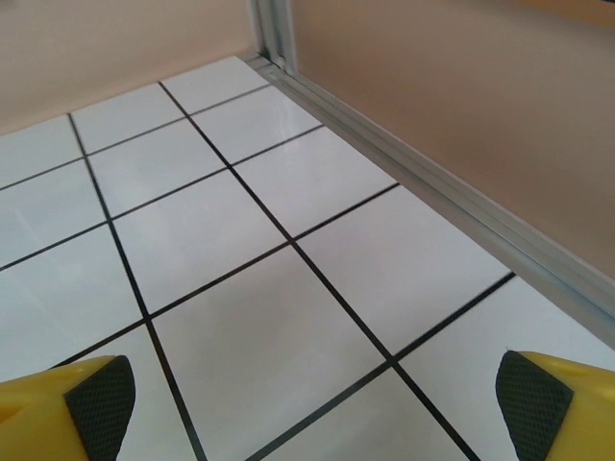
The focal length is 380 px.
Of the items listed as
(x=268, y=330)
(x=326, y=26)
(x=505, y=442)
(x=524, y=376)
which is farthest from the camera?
(x=326, y=26)

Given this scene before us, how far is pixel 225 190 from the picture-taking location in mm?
295

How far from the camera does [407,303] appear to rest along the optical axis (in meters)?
0.216

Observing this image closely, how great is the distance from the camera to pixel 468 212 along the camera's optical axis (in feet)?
0.844

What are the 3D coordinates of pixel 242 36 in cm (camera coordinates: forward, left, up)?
(48.3, 8.3, 25.3)

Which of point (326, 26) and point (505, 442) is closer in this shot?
point (505, 442)

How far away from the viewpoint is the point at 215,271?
243mm

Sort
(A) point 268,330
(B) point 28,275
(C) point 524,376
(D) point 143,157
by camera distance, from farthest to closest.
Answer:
(D) point 143,157, (B) point 28,275, (A) point 268,330, (C) point 524,376

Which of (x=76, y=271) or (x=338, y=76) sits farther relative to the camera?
(x=338, y=76)

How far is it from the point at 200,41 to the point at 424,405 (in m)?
0.461

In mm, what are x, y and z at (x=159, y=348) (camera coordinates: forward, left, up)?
(211, 82, -63)

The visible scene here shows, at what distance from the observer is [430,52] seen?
0.969 ft

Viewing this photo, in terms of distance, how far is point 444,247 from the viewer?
240 mm

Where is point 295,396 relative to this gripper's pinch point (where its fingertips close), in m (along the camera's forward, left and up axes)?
(0.094, 0.008, -0.045)

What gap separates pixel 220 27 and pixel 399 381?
455 mm

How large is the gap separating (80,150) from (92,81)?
0.116m

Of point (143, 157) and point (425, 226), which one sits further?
point (143, 157)

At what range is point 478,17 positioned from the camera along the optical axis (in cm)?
25.2

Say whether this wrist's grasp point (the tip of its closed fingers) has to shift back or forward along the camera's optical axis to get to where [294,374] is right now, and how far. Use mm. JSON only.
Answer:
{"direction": "forward", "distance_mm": 101}

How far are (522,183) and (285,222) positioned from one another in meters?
0.166

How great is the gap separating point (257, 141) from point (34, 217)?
18.7cm

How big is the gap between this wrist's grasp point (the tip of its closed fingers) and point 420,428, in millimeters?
108

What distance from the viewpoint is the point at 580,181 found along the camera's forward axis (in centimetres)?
23.0

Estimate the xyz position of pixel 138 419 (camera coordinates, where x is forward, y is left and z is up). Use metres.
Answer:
(0.185, 0.083, -0.091)

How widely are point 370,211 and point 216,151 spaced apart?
15.1 centimetres

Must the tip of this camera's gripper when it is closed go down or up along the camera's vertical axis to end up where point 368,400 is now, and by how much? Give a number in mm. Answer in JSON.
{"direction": "down", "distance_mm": 46}

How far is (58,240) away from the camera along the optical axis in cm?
27.4
